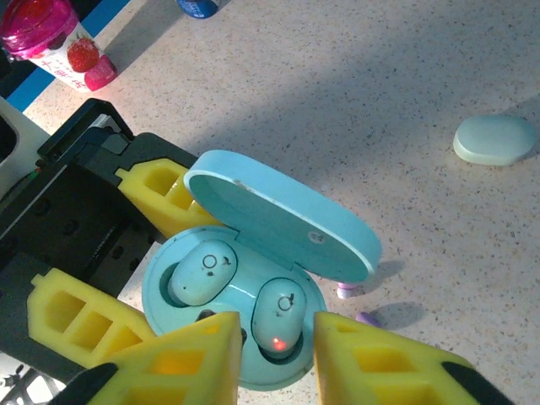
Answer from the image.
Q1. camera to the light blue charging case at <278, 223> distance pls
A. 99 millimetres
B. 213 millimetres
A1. A

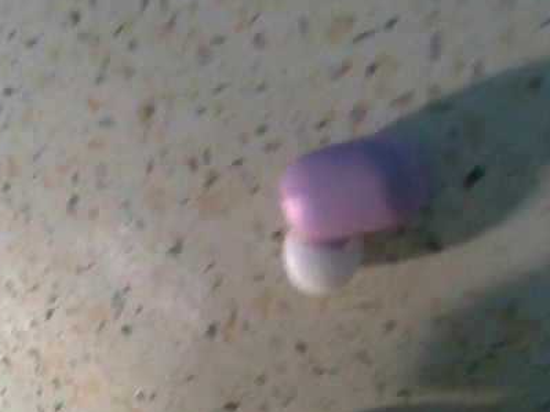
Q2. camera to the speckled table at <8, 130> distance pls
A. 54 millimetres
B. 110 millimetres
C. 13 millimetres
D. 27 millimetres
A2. B

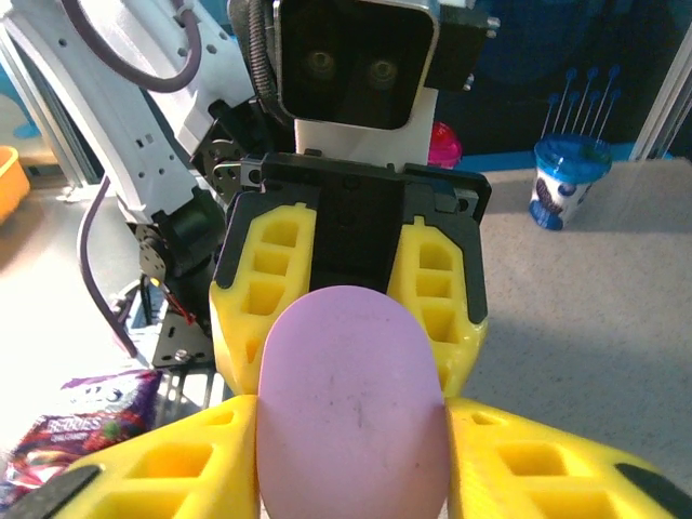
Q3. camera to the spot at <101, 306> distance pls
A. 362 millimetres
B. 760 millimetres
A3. A

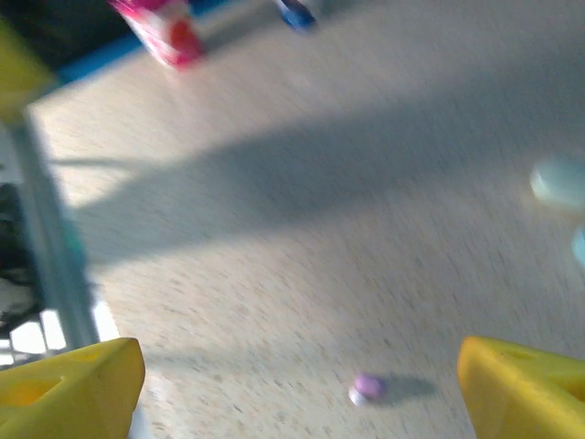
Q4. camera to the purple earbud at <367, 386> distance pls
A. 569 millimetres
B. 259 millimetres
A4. B

